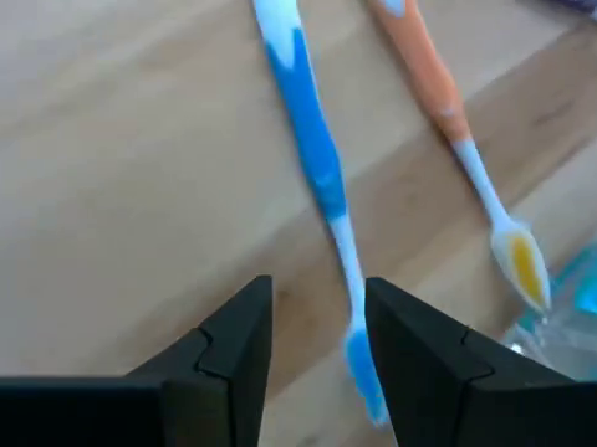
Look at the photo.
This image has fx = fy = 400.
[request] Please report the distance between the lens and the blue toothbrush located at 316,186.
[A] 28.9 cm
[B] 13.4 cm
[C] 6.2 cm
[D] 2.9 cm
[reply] [B]
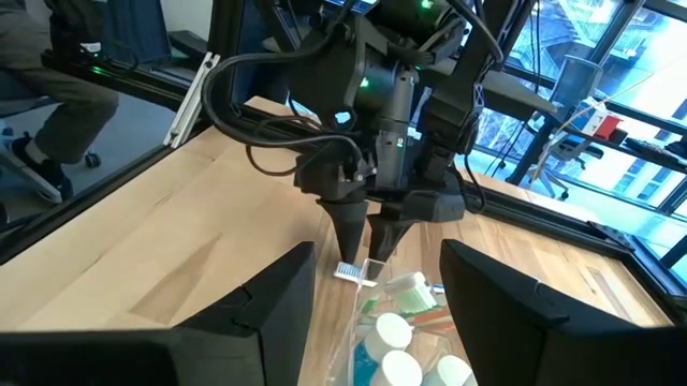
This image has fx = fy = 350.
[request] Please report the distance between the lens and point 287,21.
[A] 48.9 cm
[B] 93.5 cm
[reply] [A]
